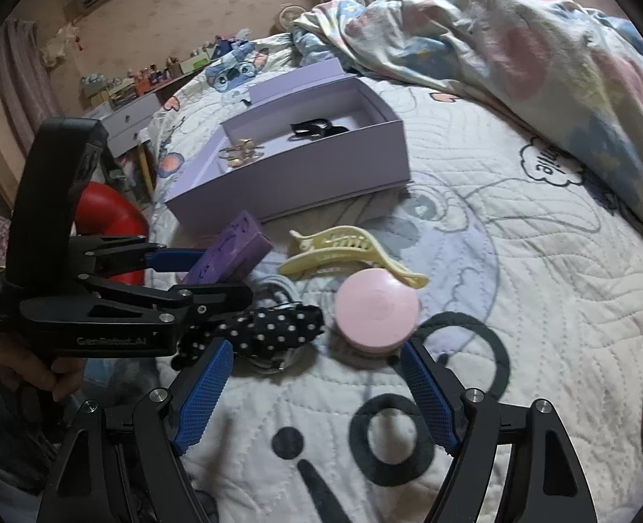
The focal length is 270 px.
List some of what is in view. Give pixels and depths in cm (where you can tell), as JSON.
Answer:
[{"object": "crumpled floral duvet", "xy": [516, 52]}, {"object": "pink round case", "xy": [376, 315], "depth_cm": 14.4}]

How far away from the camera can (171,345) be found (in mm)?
100

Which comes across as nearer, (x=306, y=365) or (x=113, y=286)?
(x=113, y=286)

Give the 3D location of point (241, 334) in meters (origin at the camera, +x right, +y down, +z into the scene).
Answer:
(-0.045, 0.041, 0.140)

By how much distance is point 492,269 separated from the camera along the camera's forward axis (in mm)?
162

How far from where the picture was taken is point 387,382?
0.445ft

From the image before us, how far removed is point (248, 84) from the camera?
660 millimetres

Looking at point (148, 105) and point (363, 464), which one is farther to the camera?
point (148, 105)

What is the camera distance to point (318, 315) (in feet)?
0.48

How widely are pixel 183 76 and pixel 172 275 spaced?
5.057 ft

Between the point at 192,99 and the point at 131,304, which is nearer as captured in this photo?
the point at 131,304

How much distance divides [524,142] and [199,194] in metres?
0.38

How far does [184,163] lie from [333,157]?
331 millimetres

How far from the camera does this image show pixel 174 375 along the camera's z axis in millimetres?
157

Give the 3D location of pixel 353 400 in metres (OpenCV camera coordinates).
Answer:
(0.018, 0.077, 0.132)

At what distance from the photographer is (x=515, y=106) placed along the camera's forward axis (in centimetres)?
24.4

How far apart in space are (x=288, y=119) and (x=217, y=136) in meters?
0.11

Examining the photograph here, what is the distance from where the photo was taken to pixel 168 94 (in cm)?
120.1
